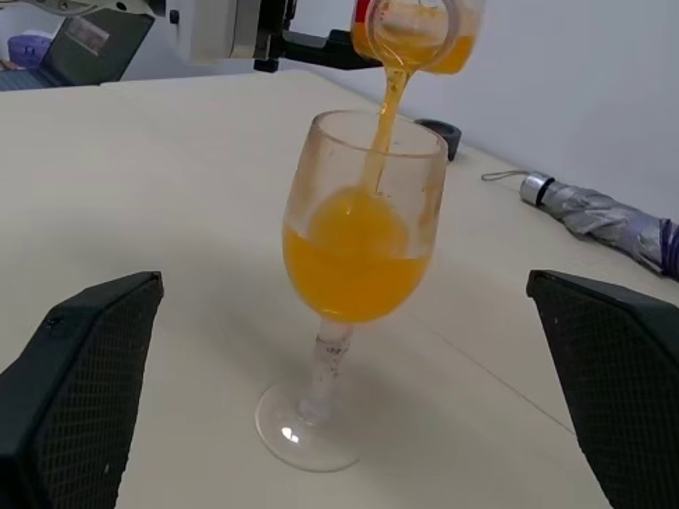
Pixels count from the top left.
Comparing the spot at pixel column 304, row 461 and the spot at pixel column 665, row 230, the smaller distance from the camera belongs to the spot at pixel column 304, row 461.
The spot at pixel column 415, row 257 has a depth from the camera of 243 mm.
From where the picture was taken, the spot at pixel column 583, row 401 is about 90 mm away.
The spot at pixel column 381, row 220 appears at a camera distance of 227 mm.
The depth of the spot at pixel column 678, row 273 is 544 mm.
